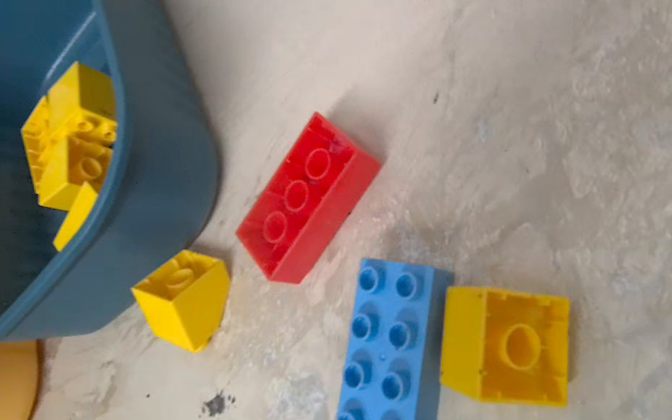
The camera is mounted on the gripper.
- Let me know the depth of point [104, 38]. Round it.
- 0.24 metres.
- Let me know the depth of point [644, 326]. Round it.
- 0.15 metres.
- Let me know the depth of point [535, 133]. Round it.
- 0.18 metres.
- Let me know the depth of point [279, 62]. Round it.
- 0.27 metres.
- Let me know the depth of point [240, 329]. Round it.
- 0.25 metres.
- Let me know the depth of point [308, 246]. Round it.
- 0.21 metres.
